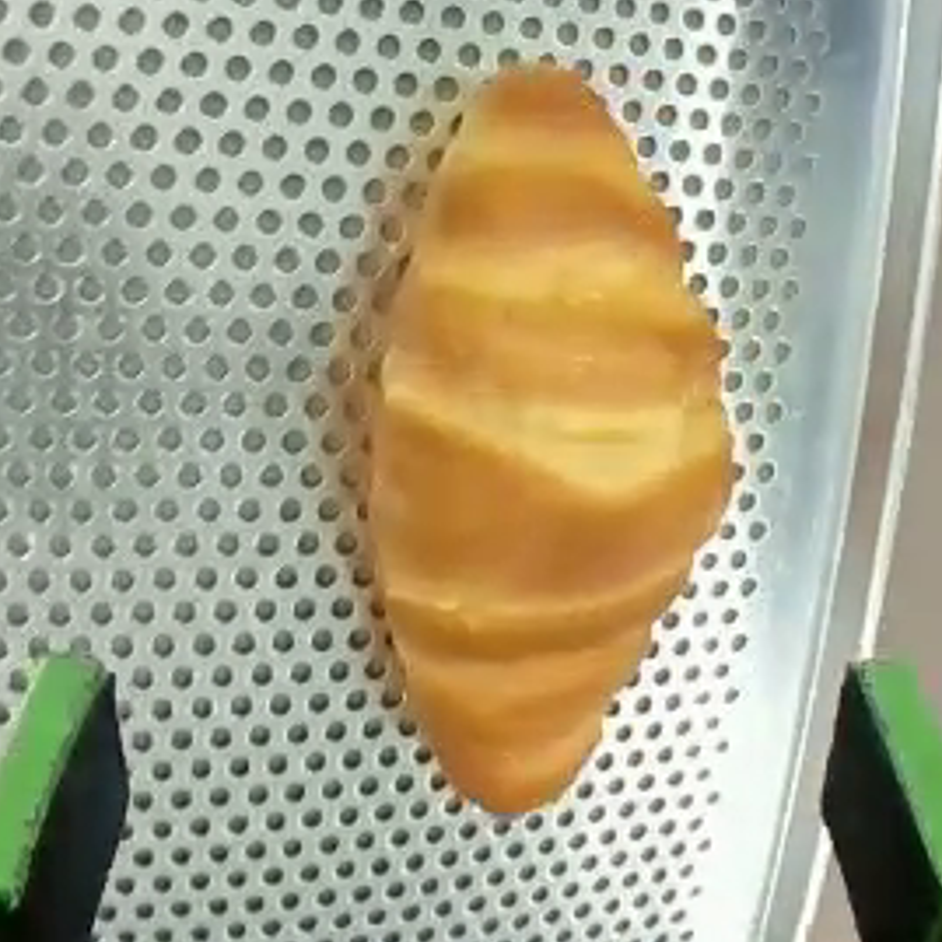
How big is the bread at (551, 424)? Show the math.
True size: about 13.9 cm
Edges: (551, 68), (551, 796)
Size in pixels = 796 - 68 = 728 px
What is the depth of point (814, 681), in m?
0.29
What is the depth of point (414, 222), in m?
0.24
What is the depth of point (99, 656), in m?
0.24
